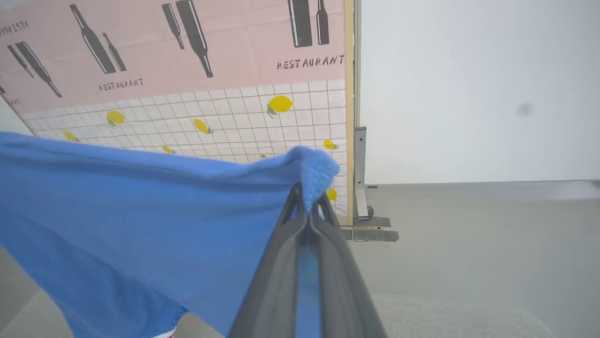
Q: Q: distance between point (220, 105) and point (511, 88) in metres?
A: It's about 0.929 m.
Q: Ranking point (177, 30) and point (173, 100) by distance from the camera, which comes out farther?
A: Point (173, 100), by depth.
Q: For the log: distance between point (173, 100) and point (431, 44) in metres?
A: It's about 0.808 m.
